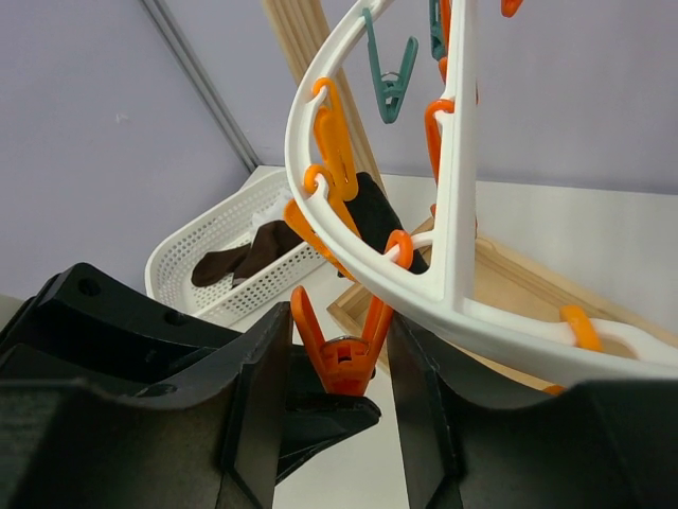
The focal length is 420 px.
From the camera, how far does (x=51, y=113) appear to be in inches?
26.35

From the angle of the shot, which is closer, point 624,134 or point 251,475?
point 251,475

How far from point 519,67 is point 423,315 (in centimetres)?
57.8

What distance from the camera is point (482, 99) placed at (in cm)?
62.7

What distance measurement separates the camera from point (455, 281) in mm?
104

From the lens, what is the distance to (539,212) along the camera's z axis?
65.8 cm

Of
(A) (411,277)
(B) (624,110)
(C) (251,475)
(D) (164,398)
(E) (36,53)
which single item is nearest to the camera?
(D) (164,398)

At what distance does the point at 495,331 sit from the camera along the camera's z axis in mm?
92

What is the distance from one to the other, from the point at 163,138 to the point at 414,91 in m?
0.513

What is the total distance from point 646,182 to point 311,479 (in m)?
0.633

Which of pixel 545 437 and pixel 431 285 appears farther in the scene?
pixel 431 285

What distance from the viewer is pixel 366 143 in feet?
1.556

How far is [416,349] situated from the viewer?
99 millimetres

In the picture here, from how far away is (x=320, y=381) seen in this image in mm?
167

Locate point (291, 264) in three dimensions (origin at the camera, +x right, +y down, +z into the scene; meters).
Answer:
(-0.084, 0.009, 0.681)

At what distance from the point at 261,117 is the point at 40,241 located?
48.1 cm

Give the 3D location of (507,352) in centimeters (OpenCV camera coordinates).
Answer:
(3.7, 2.1, 9.3)

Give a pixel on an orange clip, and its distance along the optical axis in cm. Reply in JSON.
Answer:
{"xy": [339, 361], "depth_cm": 15.2}
